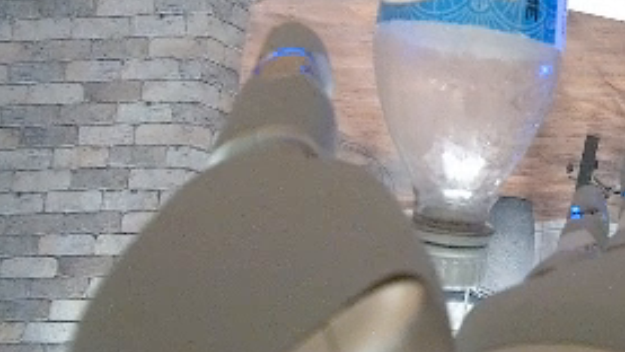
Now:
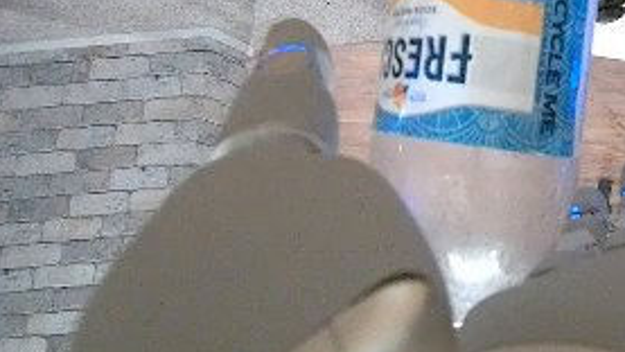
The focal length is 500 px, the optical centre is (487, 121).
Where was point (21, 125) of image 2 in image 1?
[31, 55]
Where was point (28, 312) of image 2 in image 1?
[40, 233]
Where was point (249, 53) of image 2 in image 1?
out of view
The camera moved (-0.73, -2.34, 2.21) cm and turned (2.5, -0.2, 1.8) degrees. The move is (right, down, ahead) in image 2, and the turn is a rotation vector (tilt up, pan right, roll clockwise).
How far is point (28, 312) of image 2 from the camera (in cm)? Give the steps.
Same point in image 1: (40, 233)
Lens distortion: small, but non-square pixels can throw off triangulation
Depth: about 41.7 cm
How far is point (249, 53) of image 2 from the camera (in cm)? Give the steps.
Same point in image 1: out of view, so can't triangulate
Depth: about 46.5 cm
